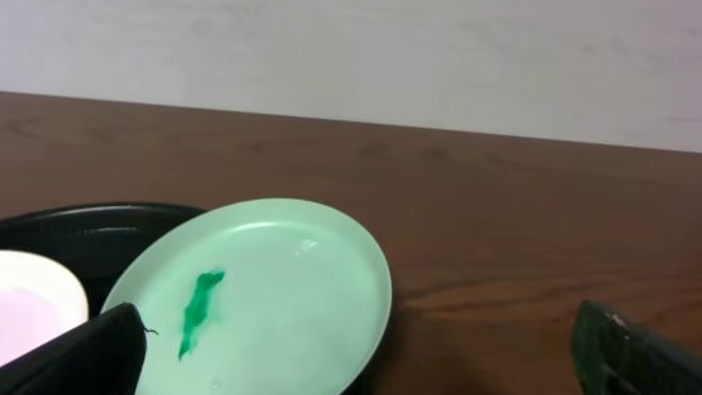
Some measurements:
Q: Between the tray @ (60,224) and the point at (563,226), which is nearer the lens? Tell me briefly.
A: The tray @ (60,224), by the look of it.
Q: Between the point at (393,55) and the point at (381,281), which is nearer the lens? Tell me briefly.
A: The point at (381,281), by the look of it.
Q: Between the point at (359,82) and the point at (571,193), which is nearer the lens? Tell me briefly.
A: The point at (571,193), by the look of it.
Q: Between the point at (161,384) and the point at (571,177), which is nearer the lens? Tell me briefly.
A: The point at (161,384), by the look of it.
